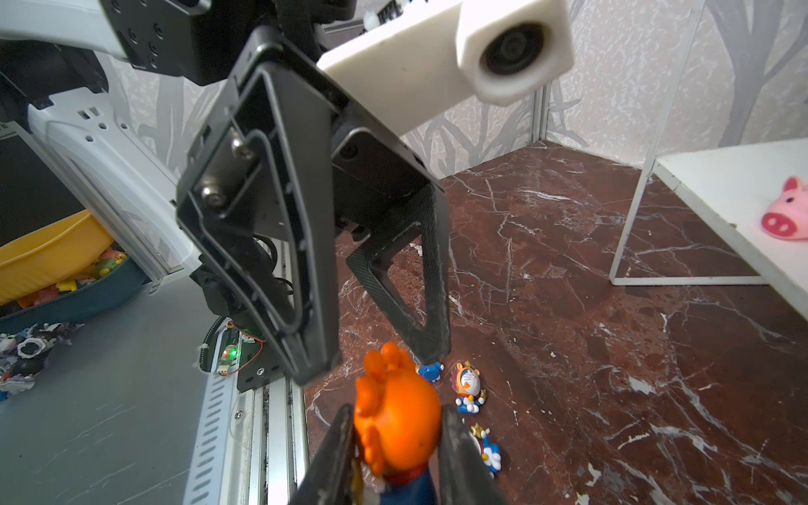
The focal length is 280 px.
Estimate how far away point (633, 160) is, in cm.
59.9
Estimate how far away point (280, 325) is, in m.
0.084
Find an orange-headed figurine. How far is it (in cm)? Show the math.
Pixel: (397, 413)
Edge pixels: (354, 423), (440, 423)
Apparent size = 440 − 354 = 86 px
Real size ≈ 2.5 cm
Distance from the camera = focal length × real size ÷ apparent size = 280 × 2.5 ÷ 86 = 8.1 cm
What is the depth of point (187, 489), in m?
0.302
